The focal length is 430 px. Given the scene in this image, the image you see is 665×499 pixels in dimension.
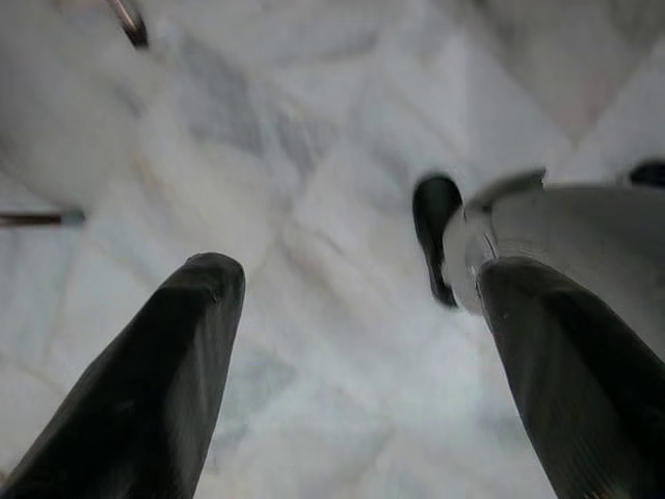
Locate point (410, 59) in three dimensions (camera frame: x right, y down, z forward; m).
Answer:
(0.108, -0.253, 0.583)

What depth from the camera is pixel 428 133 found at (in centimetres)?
59.0

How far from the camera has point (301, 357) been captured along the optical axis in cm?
64.3

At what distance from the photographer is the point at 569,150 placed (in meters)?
0.576

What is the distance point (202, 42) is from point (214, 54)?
0.082ft

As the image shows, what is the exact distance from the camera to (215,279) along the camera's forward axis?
82 millimetres

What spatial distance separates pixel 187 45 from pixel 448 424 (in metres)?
0.680

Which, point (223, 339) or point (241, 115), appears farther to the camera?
point (241, 115)

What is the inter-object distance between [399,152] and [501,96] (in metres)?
0.157

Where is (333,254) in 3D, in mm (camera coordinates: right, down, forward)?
(0, 16, 621)

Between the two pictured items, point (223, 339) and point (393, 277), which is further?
point (393, 277)

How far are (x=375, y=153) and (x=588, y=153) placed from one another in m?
0.291

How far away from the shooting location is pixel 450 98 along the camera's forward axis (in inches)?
22.94

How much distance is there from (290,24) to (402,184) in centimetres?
27.4

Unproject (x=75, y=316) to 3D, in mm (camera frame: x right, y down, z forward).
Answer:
(-412, 118, 672)

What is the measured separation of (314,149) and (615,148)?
16.31 inches

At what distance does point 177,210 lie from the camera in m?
0.636

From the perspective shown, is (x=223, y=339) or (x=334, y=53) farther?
(x=334, y=53)

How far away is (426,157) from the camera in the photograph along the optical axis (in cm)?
59.3

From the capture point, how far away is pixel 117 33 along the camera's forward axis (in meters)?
0.614

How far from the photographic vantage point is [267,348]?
0.646 meters
